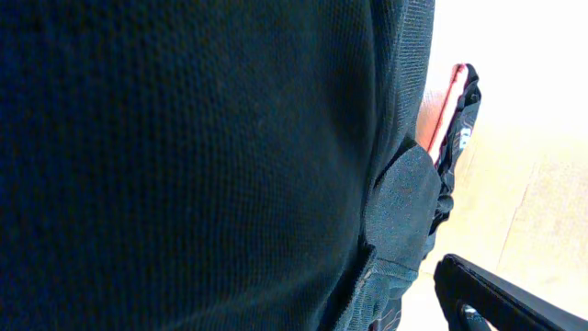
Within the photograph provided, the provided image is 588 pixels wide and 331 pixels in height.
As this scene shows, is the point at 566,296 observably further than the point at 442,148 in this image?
Yes

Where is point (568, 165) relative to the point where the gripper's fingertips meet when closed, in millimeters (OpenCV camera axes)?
(528, -34, 479)

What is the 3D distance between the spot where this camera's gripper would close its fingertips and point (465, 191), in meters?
0.656

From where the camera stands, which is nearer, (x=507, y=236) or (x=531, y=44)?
(x=531, y=44)

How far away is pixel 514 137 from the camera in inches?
23.93

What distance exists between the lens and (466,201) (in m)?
0.640

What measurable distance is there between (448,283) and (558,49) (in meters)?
0.564

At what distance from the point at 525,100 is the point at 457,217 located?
270mm

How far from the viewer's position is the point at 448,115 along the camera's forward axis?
490mm

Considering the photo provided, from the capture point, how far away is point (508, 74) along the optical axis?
0.535 m

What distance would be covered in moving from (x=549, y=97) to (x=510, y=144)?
108mm

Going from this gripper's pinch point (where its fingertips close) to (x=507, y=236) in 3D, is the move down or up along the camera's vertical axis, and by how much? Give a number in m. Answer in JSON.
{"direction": "down", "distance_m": 0.113}

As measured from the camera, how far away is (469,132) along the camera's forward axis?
552mm

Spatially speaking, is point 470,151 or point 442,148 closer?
point 442,148

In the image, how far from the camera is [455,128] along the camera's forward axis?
20.15 inches

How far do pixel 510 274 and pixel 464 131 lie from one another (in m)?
0.321

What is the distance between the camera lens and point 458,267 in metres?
0.084

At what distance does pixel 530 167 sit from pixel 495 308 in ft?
2.237

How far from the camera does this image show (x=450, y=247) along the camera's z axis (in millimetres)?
643

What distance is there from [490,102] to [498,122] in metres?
0.046

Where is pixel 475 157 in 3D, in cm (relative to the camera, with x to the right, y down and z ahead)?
(38.2, -1.8, 63.5)

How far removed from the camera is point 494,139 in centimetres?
62.1

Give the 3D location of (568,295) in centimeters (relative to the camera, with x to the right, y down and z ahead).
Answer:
(51.7, 24.7, 56.5)

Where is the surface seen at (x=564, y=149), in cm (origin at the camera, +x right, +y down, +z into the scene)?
(52.3, -3.2, 57.7)
